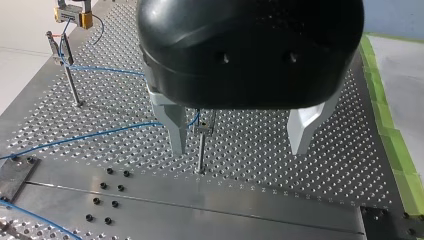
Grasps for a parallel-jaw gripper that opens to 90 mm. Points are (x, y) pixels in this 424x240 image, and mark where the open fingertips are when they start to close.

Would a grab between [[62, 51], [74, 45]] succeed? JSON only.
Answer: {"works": true}

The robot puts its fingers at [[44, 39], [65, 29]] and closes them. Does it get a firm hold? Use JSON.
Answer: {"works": false, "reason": "misses"}

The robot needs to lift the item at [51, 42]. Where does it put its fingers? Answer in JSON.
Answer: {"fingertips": [[50, 53], [69, 41]]}

